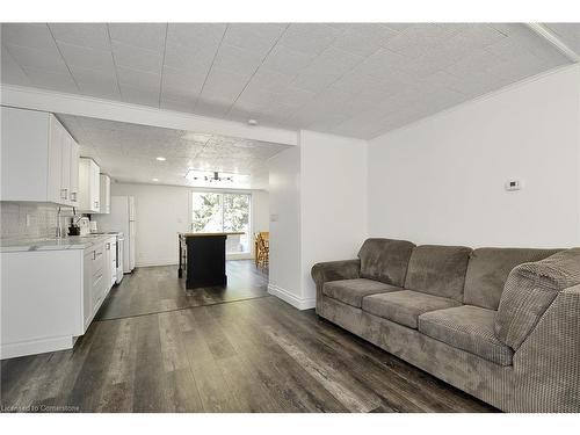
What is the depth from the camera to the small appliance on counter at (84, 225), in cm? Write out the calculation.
Edges: (84, 216), (84, 236)
Real size across the view ≈ 34.0 cm
Size in the image = 236 - 216 = 20 px
Focal length ≈ 260 px
Distance from the camera = focal length * real size / size in the image = 260 * 34.0 / 20 = 442.0 cm
